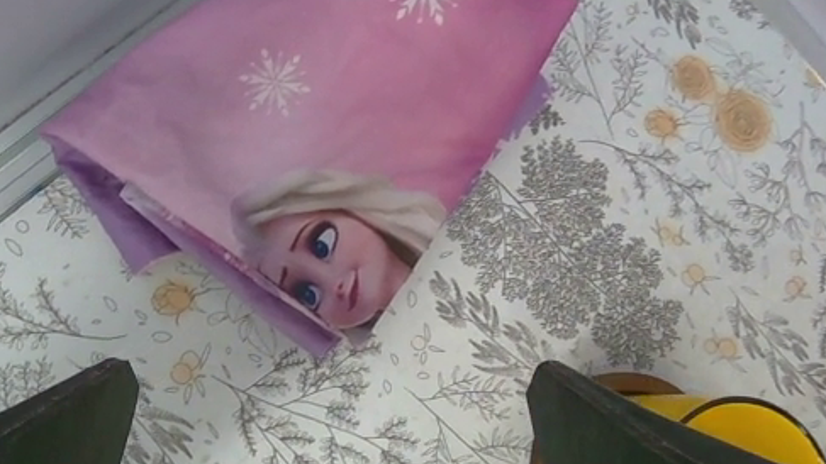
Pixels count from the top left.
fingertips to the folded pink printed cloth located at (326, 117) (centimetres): 21.0
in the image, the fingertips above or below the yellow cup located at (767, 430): above
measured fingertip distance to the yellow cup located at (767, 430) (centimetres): 23.1
